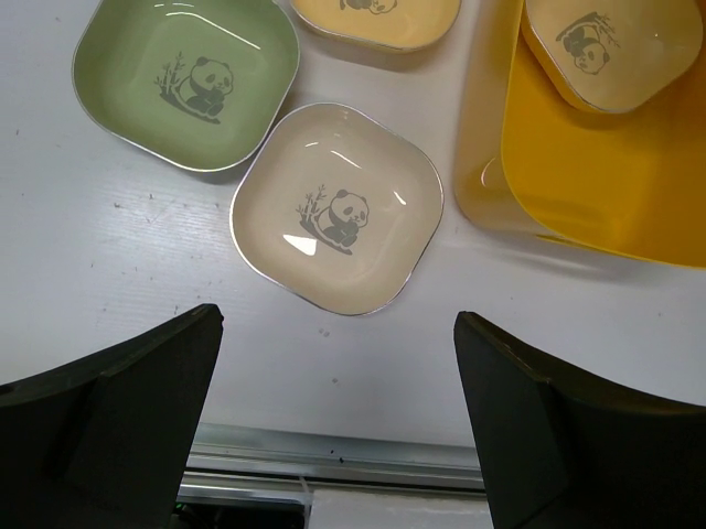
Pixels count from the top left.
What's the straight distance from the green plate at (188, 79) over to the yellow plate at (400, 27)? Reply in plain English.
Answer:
Looks like 18.1 centimetres.
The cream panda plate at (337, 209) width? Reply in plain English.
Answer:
Probably around 15.3 centimetres.
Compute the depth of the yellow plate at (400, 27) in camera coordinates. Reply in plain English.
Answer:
The camera is 36.3 centimetres from the yellow plate at (400, 27).
